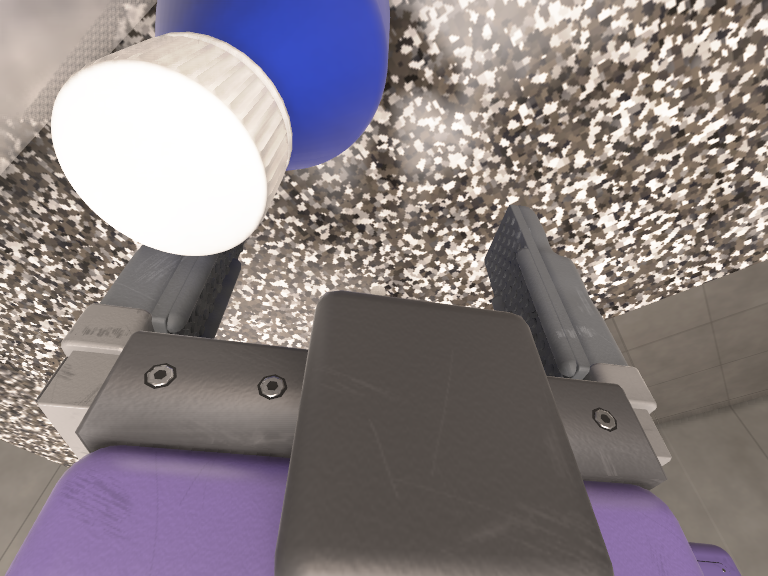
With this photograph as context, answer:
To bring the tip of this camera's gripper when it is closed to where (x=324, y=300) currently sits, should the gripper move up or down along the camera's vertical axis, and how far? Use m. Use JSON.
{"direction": "down", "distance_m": 0.030}

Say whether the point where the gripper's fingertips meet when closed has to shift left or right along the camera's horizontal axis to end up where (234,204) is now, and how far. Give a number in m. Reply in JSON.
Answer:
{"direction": "left", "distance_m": 0.022}

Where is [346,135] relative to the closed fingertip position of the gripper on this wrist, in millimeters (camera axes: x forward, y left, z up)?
(-36, 9, 17)

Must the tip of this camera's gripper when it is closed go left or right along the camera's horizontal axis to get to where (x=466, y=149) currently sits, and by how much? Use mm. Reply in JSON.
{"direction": "right", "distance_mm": 51}

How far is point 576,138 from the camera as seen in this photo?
23.6cm

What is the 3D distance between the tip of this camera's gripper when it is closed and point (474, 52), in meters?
0.118

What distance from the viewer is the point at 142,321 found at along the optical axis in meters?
0.083

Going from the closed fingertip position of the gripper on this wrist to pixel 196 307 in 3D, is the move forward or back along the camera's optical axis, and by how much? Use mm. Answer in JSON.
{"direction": "back", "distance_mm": 51}

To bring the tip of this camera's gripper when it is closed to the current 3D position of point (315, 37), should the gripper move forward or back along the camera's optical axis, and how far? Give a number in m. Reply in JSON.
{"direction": "back", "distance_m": 0.064}

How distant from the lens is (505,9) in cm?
19.7

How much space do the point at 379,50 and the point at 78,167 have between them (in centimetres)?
8.6

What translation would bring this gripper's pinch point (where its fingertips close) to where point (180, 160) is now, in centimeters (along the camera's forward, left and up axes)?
(-9.5, 2.8, -0.9)

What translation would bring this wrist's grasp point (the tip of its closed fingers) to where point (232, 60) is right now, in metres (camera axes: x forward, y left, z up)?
(-0.089, 0.023, 0.009)

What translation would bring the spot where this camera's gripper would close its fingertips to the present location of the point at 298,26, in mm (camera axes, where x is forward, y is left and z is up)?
(-68, 16, 29)

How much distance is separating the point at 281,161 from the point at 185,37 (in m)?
0.023

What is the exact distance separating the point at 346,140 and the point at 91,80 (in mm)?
77

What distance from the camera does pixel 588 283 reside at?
0.307 metres

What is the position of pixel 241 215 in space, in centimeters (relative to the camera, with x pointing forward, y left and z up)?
(6.7, 2.4, 1.2)

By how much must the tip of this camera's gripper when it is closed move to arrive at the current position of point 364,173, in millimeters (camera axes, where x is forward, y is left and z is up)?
(97, 10, 43)

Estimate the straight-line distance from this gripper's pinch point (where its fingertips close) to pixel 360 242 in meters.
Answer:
0.132
